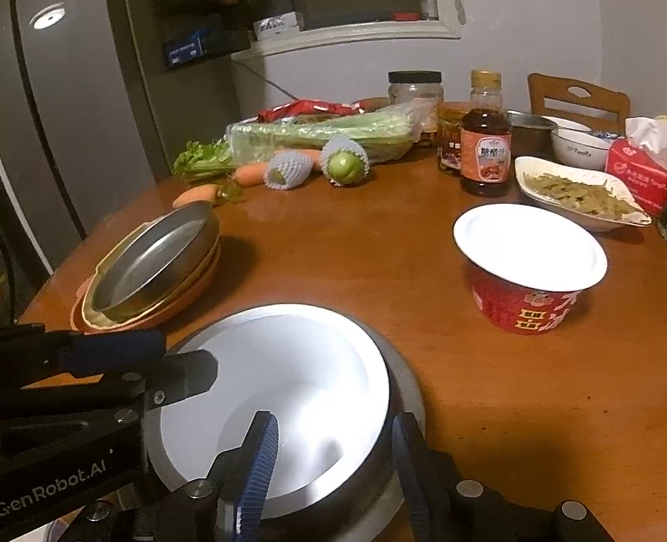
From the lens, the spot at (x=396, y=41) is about 116.8 centimeters away.
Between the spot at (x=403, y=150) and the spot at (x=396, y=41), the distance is 100.6 centimeters.
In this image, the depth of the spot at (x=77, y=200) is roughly 104.0 centimeters.
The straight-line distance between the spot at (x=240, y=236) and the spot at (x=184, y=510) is 34.0 centimeters.
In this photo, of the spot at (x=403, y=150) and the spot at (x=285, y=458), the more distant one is the spot at (x=403, y=150).
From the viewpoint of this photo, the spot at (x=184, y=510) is 5.8 centimeters away.
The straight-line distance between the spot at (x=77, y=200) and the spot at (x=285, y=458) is 133.0 centimeters.
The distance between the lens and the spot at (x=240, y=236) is 37.9 centimeters.
